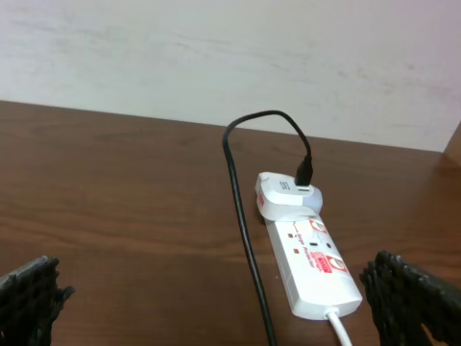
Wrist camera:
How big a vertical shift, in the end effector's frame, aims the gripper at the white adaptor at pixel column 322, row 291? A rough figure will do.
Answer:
down: 138 mm
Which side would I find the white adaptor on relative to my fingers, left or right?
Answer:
right
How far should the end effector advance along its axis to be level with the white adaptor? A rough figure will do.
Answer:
134 mm
